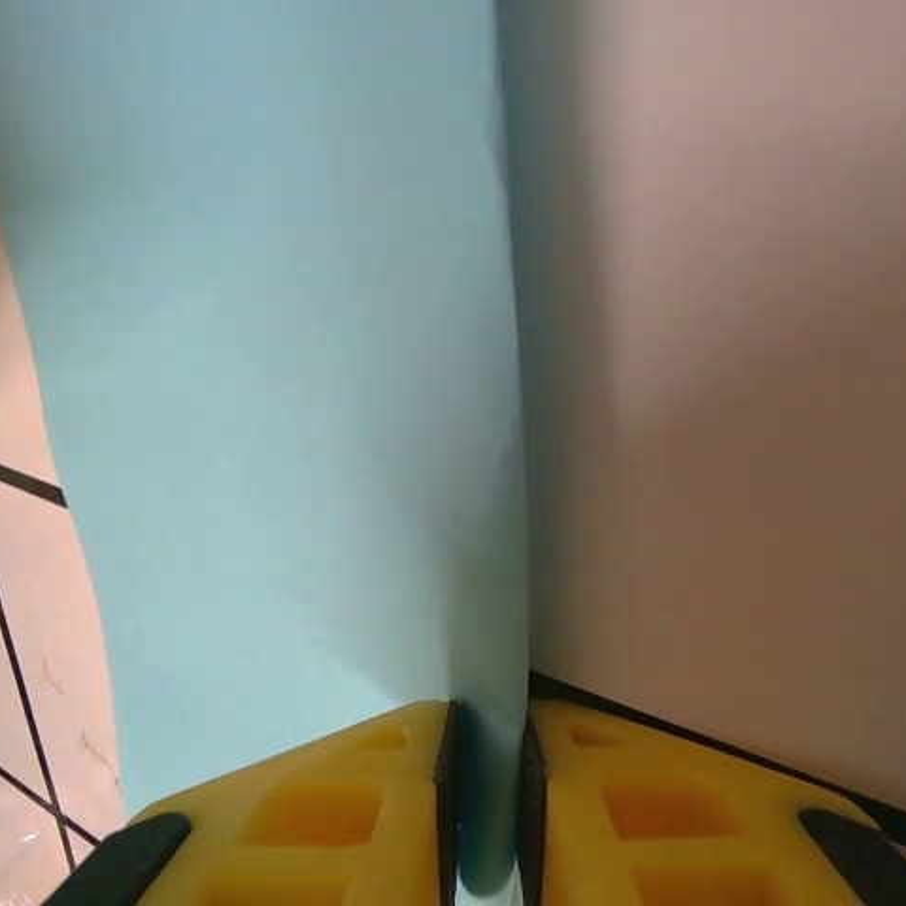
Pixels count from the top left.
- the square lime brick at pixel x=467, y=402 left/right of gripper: square lime brick not found
- paper (x, y): x=291, y=378
